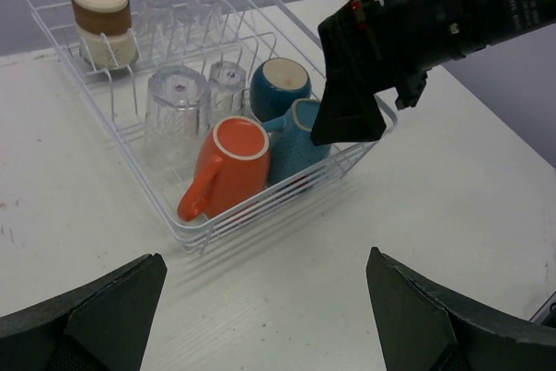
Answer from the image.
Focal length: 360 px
- Should the gripper translate right or left in the image frame to increase separation from the orange mug seen at (233,159)?
A: left
B: right
- B
- Does the blue mug seen at (280,81) fall outside a 10in radius around the gripper's fingertips?
A: Yes
B: No
- A
- Would a 20in advance of the gripper push its fingertips past the spot where they're even with the orange mug seen at (233,159)?
A: No
B: Yes
- B
